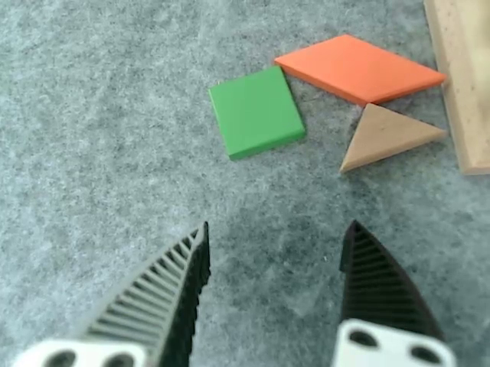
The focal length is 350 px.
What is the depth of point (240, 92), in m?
0.146
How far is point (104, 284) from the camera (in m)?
0.140
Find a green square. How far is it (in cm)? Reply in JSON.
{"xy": [256, 111], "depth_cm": 14.3}
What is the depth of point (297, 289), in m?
0.132
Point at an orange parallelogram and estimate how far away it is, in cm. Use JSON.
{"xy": [360, 69], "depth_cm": 14.7}
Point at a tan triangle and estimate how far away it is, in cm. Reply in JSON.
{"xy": [391, 137], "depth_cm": 13.7}
